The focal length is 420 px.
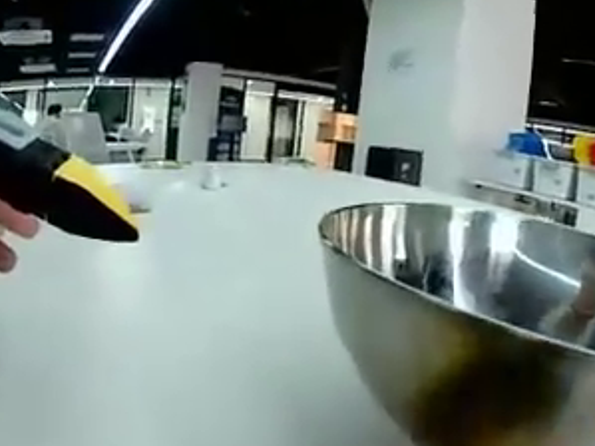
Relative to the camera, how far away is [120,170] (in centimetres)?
131.7

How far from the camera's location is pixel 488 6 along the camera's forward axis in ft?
8.856

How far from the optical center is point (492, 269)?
0.202 metres

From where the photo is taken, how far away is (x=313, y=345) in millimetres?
250

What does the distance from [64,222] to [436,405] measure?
16.9cm

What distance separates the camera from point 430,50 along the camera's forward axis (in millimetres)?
2856

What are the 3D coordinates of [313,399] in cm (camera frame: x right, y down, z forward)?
(0.7, 8.6, 19.3)

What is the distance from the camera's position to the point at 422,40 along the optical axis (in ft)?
9.580

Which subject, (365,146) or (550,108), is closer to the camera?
(365,146)

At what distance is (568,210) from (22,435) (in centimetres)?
261.9

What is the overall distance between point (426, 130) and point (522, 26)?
1.404 m

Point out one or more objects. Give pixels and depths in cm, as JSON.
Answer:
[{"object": "stainless steel bowl", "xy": [546, 345], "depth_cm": 6.4}]

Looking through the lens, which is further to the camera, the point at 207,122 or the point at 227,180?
the point at 207,122

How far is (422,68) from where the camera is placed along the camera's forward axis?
9.588ft

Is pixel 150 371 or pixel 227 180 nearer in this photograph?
pixel 150 371

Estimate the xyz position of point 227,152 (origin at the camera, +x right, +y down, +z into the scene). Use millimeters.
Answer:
(-1054, -1079, 6238)

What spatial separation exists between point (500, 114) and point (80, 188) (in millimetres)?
3338

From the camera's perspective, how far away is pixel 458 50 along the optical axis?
2.642 meters
